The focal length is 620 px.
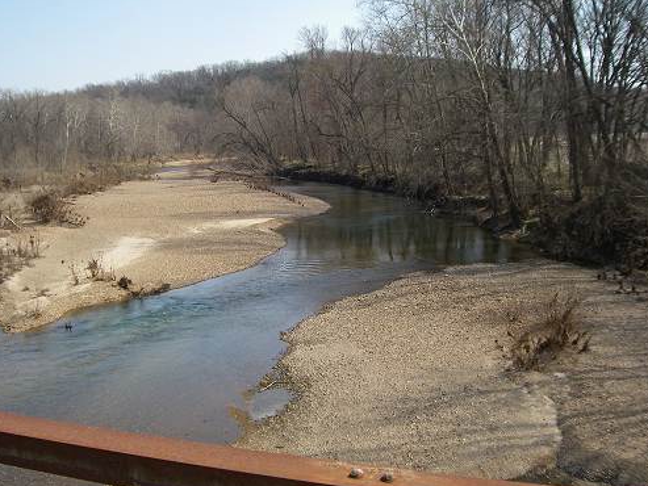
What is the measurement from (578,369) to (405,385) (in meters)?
3.19

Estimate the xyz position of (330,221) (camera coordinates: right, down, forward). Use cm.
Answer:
(37, -124, 3544)

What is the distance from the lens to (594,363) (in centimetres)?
1183

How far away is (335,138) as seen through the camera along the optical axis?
191 ft

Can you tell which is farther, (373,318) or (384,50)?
(384,50)

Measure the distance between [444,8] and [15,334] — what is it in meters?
22.9

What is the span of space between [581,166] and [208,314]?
54.4 ft

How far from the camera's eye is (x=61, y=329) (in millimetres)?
16823

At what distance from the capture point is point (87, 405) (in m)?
11.5

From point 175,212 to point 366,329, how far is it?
27.2m

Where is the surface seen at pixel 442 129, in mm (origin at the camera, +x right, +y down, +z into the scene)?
(6357, -6119, 33621)

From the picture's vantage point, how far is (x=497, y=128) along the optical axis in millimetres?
28640

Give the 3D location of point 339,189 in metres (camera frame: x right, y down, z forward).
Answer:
(1.33, -4.52, 52.78)

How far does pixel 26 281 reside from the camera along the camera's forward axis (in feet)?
70.5

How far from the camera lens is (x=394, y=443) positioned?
9406 mm

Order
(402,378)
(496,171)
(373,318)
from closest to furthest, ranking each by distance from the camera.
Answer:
1. (402,378)
2. (373,318)
3. (496,171)

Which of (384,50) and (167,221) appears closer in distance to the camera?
(167,221)

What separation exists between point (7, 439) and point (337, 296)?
17.0 meters

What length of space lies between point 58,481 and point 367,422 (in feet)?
15.5

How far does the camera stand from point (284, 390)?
12058 millimetres

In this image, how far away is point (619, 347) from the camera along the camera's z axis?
12652mm

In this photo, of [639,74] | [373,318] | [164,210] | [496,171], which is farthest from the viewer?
[164,210]
